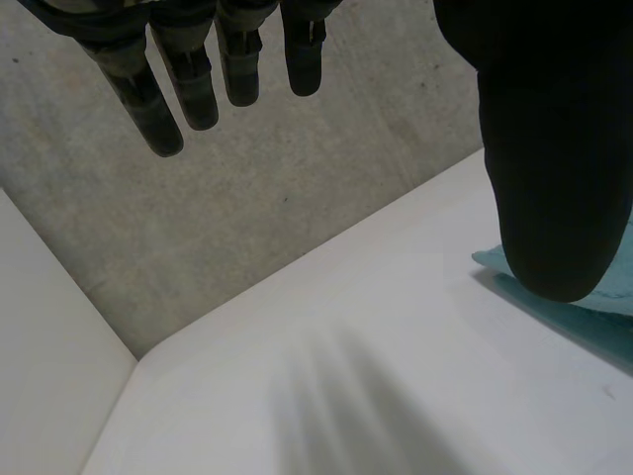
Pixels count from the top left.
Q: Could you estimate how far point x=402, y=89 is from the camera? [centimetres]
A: 66.7 centimetres
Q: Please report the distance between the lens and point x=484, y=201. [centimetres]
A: 51.4 centimetres
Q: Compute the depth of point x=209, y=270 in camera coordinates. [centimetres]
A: 66.1 centimetres
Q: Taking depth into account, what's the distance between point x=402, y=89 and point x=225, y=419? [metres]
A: 0.574 metres
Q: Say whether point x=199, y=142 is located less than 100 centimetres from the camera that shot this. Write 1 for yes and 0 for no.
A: 1
